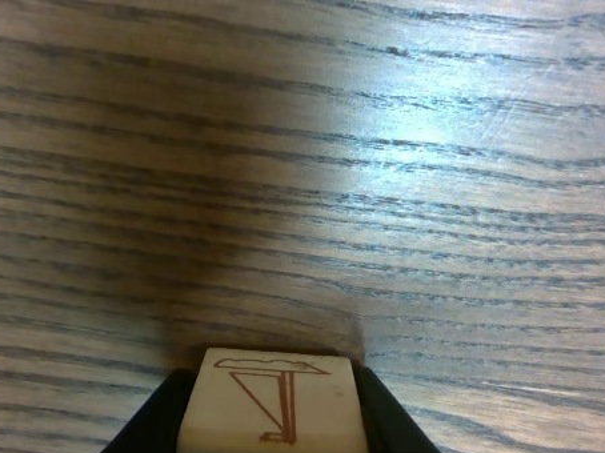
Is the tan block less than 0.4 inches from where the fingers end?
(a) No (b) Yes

(a) No

